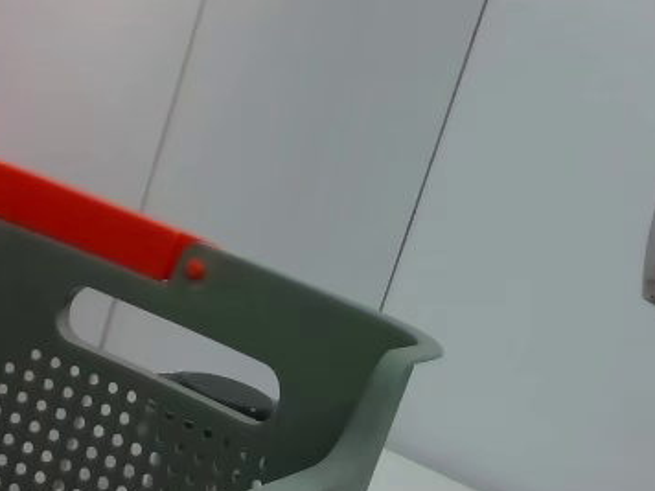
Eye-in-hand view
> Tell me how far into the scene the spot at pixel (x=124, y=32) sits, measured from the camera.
Approx. 59.8 centimeters.
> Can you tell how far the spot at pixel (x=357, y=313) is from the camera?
Approx. 43.4 centimeters.
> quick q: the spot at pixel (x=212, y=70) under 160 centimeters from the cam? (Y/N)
Y.
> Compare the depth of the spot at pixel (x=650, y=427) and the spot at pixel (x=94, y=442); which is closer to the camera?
The spot at pixel (x=94, y=442).
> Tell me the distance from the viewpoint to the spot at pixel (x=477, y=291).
Approx. 94.4 centimeters.
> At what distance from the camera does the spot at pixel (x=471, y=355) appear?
Approx. 94.4 centimeters.
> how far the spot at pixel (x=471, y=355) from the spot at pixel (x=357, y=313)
Approx. 52.7 centimeters.
